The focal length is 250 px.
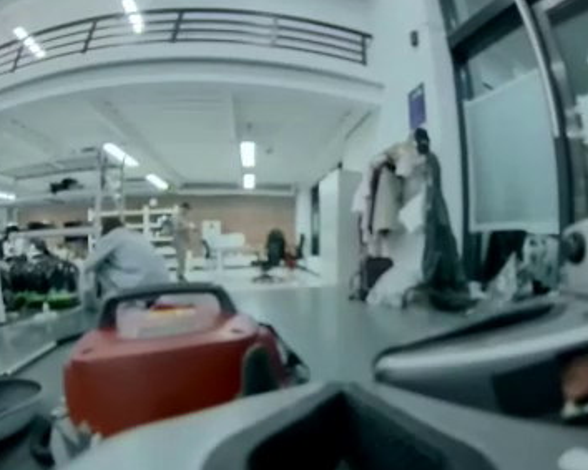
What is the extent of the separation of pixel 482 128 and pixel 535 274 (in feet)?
4.638

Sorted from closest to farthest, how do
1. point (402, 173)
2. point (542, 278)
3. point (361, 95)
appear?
point (542, 278) < point (402, 173) < point (361, 95)

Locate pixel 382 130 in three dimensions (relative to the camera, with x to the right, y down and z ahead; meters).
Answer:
(1.151, -1.438, 3.123)

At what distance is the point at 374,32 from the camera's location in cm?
314.6

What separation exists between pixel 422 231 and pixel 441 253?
0.250m

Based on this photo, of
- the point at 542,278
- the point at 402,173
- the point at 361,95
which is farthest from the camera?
the point at 361,95

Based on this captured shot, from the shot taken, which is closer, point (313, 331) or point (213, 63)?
point (313, 331)

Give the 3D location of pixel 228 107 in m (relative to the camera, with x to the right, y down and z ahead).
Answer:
(-0.992, -1.867, 3.525)

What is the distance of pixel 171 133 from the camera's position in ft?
14.040

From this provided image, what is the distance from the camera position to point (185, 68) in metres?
2.640

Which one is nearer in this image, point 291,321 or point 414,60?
point 291,321

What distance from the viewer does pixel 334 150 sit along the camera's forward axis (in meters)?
5.171

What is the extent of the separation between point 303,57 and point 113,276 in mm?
3048

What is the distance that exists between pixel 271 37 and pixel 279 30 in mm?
167

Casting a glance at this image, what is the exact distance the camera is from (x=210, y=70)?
106.13 inches

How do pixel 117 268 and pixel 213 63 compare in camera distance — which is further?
pixel 213 63

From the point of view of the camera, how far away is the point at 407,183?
2440 millimetres

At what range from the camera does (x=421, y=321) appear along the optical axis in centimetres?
144.9

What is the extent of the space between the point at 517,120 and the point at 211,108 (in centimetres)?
378.7

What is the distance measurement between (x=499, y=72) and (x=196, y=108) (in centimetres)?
379.0

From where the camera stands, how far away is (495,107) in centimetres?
166.9

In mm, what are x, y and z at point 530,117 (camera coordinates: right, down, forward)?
(1775, -992, 1341)

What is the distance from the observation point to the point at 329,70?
2.874 m
